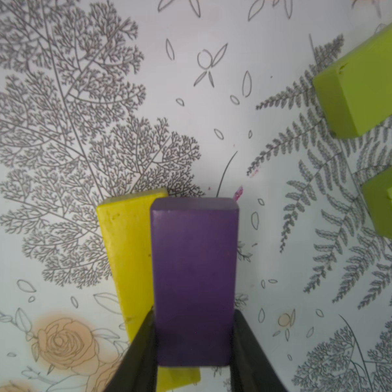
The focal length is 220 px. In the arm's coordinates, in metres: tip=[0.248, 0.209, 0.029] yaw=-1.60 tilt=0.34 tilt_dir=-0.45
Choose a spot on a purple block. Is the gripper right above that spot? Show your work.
Purple block: at (194, 281)
Spot straight below the gripper: (191, 322)
Error right in the image ~ -0.001 m
Error up in the image ~ 0.026 m
Image right, in the arm's axes = (cos(yaw), sin(yaw)) = (cos(-1.60), sin(-1.60)) = (-0.029, -1.000)
Image up, in the arm's axes = (-sin(yaw), cos(yaw)) = (1.000, -0.029)
Move = error right * image right + error up * image up = -0.001 * (-0.029, -1.000) + 0.026 * (1.000, -0.029) = (0.026, 0.000) m
Target = tip + move = (0.248, 0.209) + (0.026, 0.000) = (0.274, 0.209) m
Distance to move = sqrt(0.026**2 + 0.000**2) = 0.026 m
Lined up (within 0.02 m)? 0.026 >= 0.02, so no
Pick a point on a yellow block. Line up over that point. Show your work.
Yellow block: at (126, 244)
Spot straight below the gripper: (191, 322)
Error right in the image ~ -0.027 m
Error up in the image ~ 0.033 m
Image right, in the arm's axes = (cos(yaw), sin(yaw)) = (cos(-1.60), sin(-1.60)) = (-0.029, -1.000)
Image up, in the arm's axes = (-sin(yaw), cos(yaw)) = (1.000, -0.029)
Move = error right * image right + error up * image up = -0.027 * (-0.029, -1.000) + 0.033 * (1.000, -0.029) = (0.034, 0.026) m
Target = tip + move = (0.248, 0.209) + (0.034, 0.026) = (0.282, 0.235) m
Distance to move = sqrt(0.034**2 + 0.026**2) = 0.043 m
Already lined up (within 0.02 m)? 0.043 >= 0.02, so no
